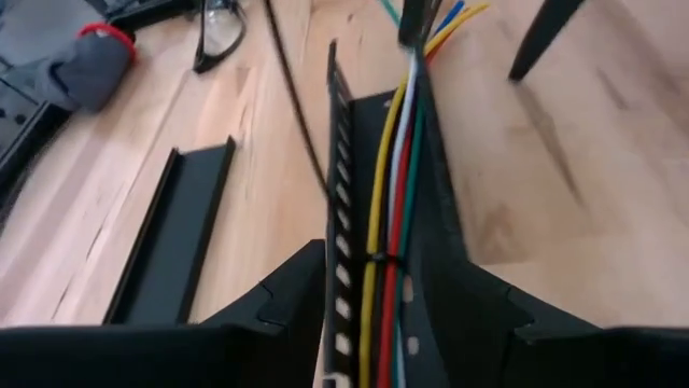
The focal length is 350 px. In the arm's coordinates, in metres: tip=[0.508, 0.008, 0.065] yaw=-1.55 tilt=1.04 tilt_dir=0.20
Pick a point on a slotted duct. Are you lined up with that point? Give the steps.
Slotted duct: at (342, 227)
Spot straight below the gripper: (410, 319)
Offset right in the image ~ -0.025 m
Offset up in the image ~ 0.042 m
Image right, in the arm's axes = (cos(yaw), sin(yaw)) = (cos(-1.55), sin(-1.55)) = (0.021, -1.000)
Image up, in the arm's axes = (-sin(yaw), cos(yaw)) = (1.000, 0.021)
Move = offset right * image right + offset up * image up = -0.025 * (0.021, -1.000) + 0.042 * (1.000, 0.021) = (0.041, 0.026) m
Goal = tip + move = (0.508, 0.008) + (0.041, 0.026) = (0.549, 0.034) m
Distance to move = sqrt(0.041**2 + 0.026**2) = 0.049 m
Lined up (within 0.02 m)? 0.049 >= 0.02, so no
